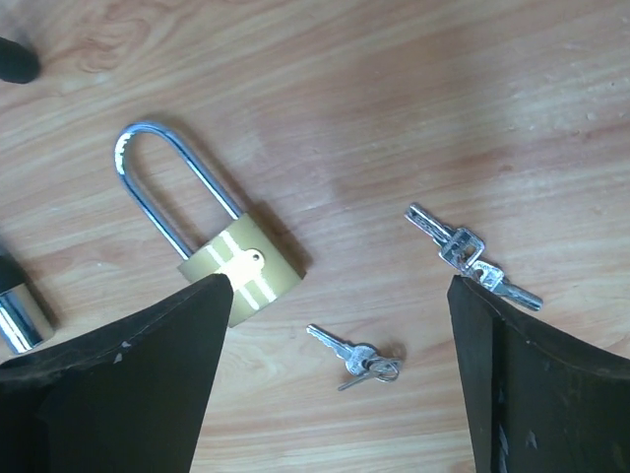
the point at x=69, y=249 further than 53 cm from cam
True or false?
False.

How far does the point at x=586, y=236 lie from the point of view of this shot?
18.2 cm.

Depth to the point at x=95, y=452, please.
7.7 cm.

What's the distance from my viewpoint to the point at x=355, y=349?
23.6 cm.

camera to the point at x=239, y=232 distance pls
21.4 cm.

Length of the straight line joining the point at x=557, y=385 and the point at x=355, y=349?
17.7 cm.

